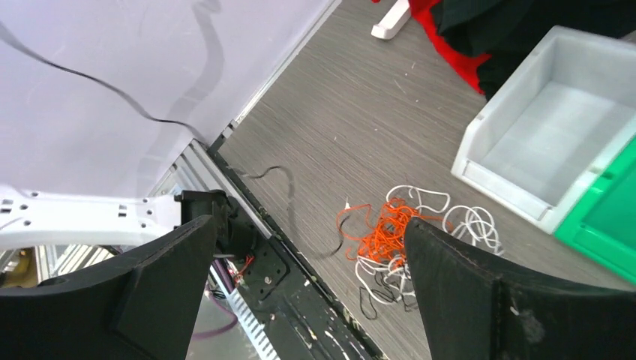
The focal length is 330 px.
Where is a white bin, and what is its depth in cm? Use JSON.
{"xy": [550, 130], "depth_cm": 37.8}
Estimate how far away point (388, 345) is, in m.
0.386
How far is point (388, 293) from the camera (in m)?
0.407
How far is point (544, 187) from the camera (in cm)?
36.1
